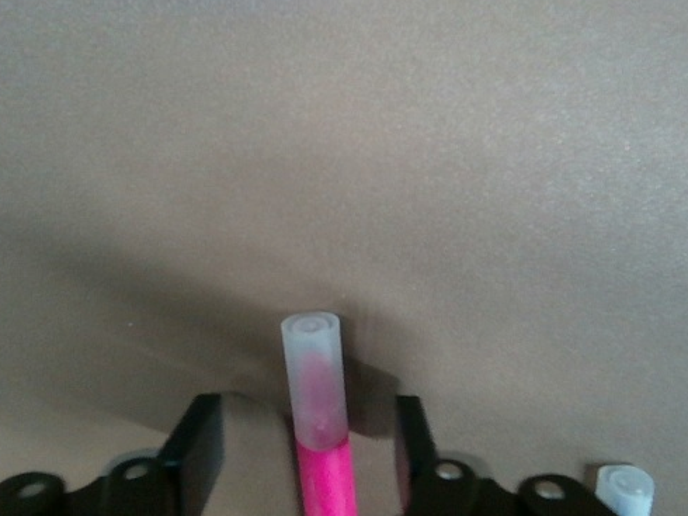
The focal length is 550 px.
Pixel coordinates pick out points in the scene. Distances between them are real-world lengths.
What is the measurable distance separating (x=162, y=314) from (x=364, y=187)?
66 mm

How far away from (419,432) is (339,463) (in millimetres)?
34

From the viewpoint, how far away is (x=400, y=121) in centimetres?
13.5

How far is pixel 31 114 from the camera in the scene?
0.133 metres

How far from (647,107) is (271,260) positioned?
4.10 inches

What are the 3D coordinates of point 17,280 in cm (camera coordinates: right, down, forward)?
(-8.9, 0.6, 14.7)

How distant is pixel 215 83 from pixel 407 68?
0.047 m

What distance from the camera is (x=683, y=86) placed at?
0.439 ft

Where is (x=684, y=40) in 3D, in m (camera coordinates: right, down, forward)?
(0.083, -0.053, 0.130)

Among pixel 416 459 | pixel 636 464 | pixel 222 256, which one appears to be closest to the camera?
pixel 416 459

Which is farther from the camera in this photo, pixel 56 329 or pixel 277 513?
pixel 277 513

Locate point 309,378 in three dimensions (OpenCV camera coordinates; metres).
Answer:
(-0.009, 0.032, 0.148)

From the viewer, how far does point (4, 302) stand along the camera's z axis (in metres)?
0.149

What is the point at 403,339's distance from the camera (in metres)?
0.155

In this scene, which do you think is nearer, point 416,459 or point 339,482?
point 416,459

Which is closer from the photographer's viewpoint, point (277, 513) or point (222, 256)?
point (222, 256)

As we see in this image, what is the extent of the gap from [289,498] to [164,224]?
95 mm

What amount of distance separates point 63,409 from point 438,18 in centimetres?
15.0

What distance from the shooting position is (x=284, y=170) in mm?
139

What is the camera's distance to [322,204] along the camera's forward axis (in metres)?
0.142

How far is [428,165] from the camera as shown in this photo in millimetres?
139

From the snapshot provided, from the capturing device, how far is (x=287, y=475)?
17.0 cm

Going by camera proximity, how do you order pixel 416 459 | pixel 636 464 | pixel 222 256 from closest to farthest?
pixel 416 459
pixel 222 256
pixel 636 464
